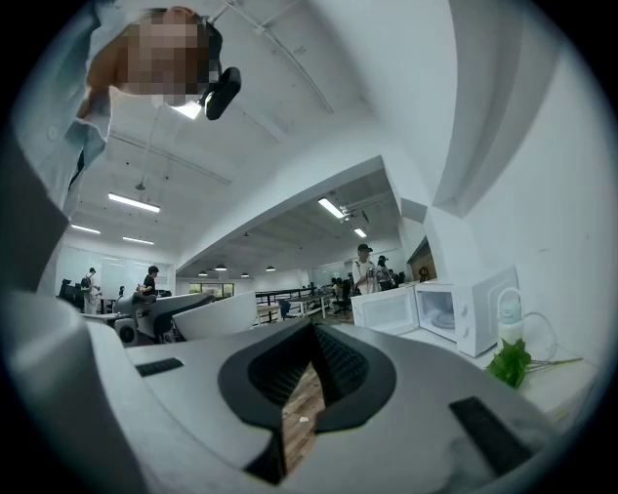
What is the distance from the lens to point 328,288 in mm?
4907

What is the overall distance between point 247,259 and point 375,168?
5189mm

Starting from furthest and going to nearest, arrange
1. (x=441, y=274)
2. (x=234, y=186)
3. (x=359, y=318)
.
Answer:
(x=234, y=186), (x=441, y=274), (x=359, y=318)

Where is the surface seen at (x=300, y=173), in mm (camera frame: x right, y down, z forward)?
(-104, -852, 1600)

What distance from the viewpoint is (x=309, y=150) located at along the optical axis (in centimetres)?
157.4

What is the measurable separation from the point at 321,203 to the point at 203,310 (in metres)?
3.151

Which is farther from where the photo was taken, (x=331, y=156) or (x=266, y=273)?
(x=266, y=273)

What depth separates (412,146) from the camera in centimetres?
68.8

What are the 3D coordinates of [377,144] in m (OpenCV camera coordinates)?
(0.618, -0.928, 1.108)

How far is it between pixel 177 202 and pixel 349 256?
5.437 metres

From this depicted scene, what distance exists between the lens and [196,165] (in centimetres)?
219.0

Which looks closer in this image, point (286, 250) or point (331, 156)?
point (331, 156)

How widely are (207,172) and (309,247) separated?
4028 millimetres

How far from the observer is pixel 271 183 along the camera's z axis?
188.3cm

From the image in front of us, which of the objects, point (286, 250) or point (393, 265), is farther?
point (286, 250)

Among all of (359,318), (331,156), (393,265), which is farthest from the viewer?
(393,265)

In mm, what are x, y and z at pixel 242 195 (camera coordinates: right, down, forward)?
(-1123, -863, 2306)

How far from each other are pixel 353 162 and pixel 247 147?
6.220ft

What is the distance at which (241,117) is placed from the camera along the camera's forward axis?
156.5 centimetres

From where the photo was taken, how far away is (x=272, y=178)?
189.3cm

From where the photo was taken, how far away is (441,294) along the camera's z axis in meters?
0.636

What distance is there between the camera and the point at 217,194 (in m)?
3.028

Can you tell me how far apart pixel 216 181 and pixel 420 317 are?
382.7 centimetres
